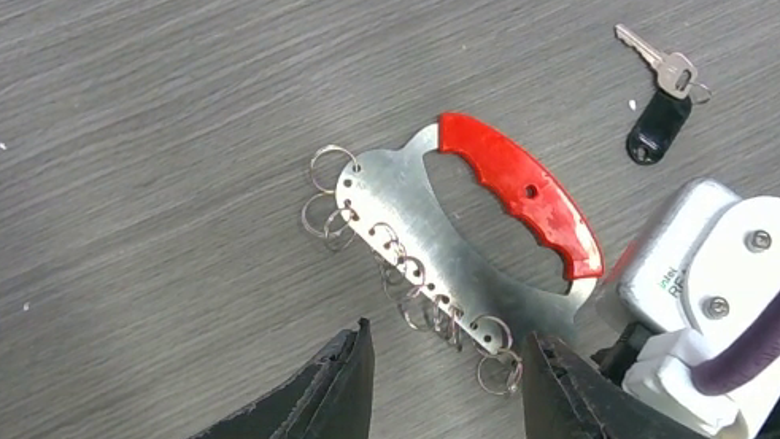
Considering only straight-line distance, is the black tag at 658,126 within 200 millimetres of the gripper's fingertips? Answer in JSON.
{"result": false}
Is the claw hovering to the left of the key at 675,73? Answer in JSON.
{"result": true}
